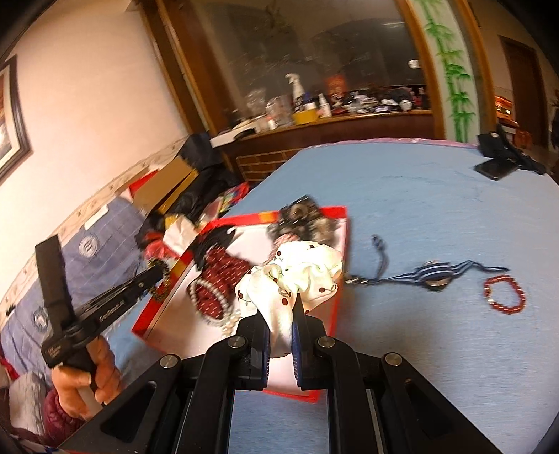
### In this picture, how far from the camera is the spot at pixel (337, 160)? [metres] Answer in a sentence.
The spot at pixel (337, 160) appears at a camera distance of 0.590 metres.

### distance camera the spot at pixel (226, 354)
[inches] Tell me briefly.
The spot at pixel (226, 354) sits 2.7 inches from the camera.

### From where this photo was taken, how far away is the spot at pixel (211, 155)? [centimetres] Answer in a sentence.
Relative to the camera, the spot at pixel (211, 155) sits at a depth of 133.6 centimetres.

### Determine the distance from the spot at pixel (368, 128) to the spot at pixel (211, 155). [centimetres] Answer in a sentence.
The vector from the spot at pixel (368, 128) to the spot at pixel (211, 155) has a length of 98.6 centimetres.

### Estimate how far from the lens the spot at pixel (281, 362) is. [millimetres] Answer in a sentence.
The distance between the lens and the spot at pixel (281, 362) is 182 millimetres.

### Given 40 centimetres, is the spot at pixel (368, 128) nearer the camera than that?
No

